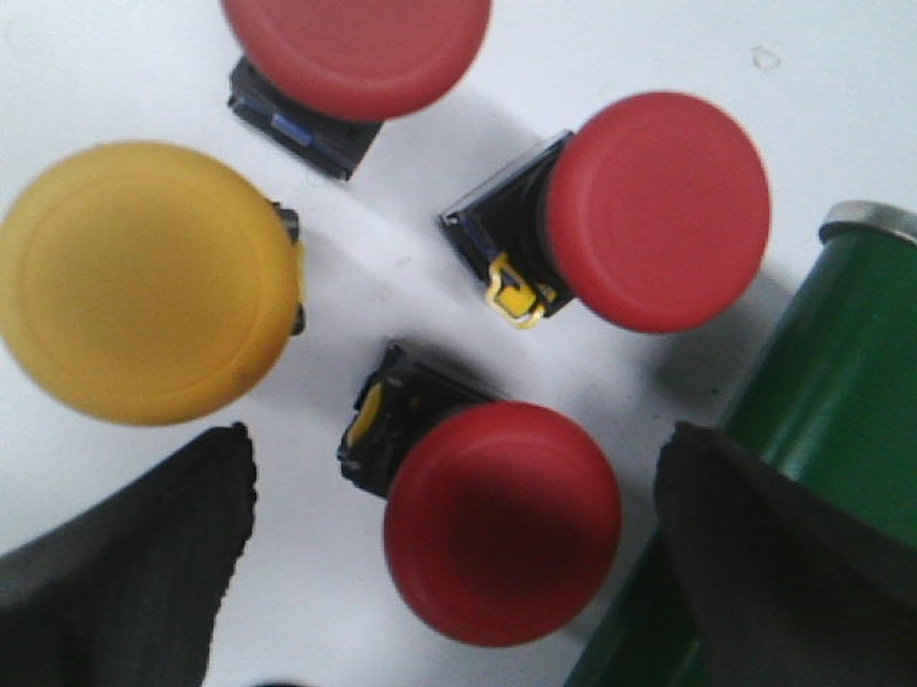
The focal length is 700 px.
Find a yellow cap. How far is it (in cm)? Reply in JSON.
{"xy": [151, 268], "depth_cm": 9.4}
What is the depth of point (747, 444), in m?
0.133
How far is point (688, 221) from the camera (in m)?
0.113
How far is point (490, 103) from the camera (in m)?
0.180
